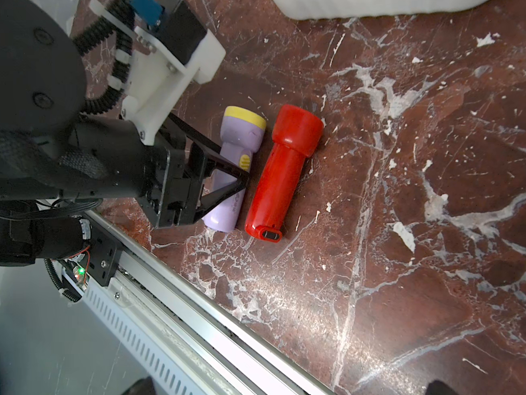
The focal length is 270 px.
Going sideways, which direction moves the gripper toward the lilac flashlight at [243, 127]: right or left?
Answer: left
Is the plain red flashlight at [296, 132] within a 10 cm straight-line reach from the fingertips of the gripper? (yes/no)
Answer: no
